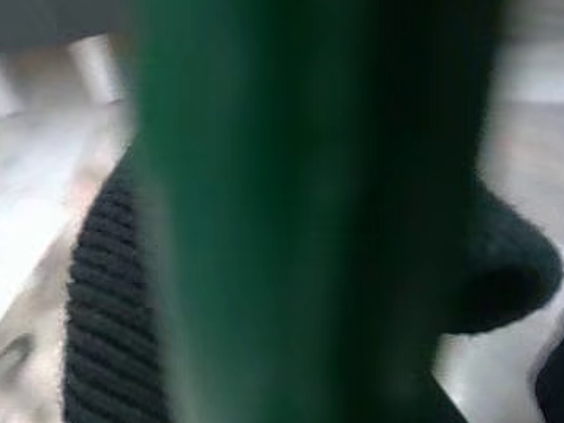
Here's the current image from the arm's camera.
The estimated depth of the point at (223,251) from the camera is 6.0 cm.
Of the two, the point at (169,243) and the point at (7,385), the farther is the point at (7,385).
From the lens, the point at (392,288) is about 6.4 cm away.
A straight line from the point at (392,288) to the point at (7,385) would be 84.1 cm long.
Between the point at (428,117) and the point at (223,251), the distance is 2.2 cm.
